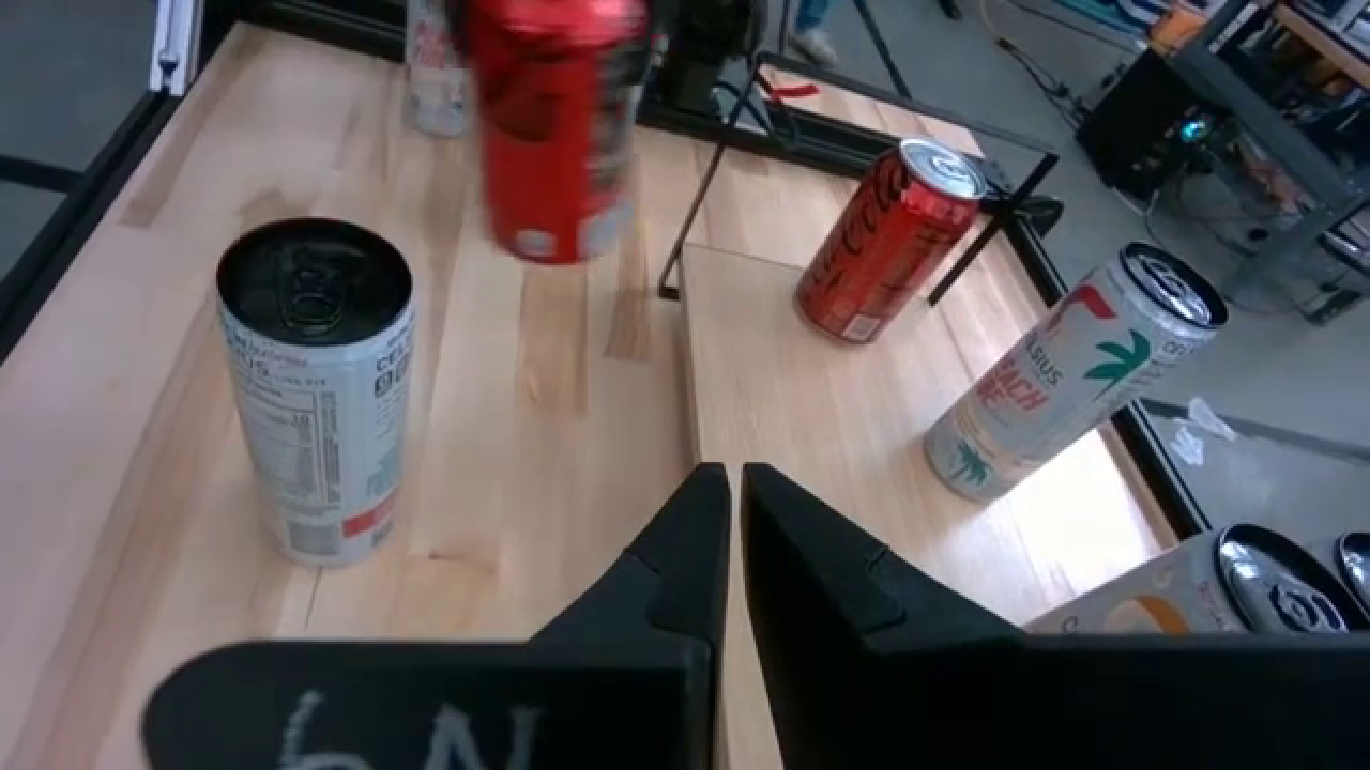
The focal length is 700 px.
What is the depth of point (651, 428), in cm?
41.9
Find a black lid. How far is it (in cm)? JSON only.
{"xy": [315, 281], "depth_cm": 21.3}
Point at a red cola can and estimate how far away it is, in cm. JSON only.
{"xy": [559, 50], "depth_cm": 22.9}
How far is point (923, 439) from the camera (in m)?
0.424
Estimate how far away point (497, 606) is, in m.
0.323
